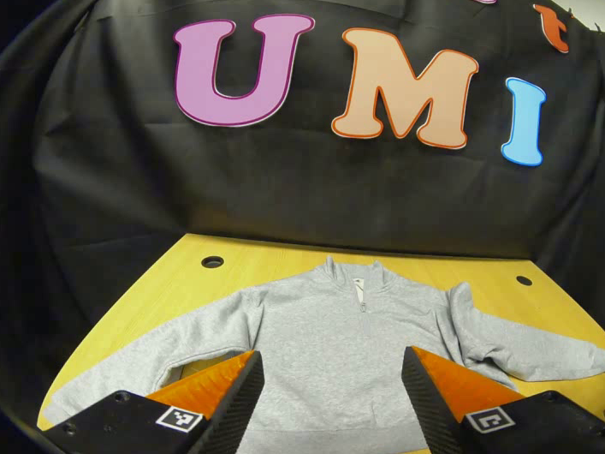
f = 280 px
Looking through the camera, point (327, 81) is about 48 centimeters away.
Of point (311, 355) and point (252, 277), the one in front from the camera's view is point (311, 355).
The z-distance from the camera to point (447, 227) is 60 centimeters.
From point (311, 355) to point (267, 260) it is 30 centimeters.
The distance of point (344, 136) from point (252, 277) is about 38 centimeters.
The direct distance between point (145, 186) and point (327, 81) works out to 53 centimeters.
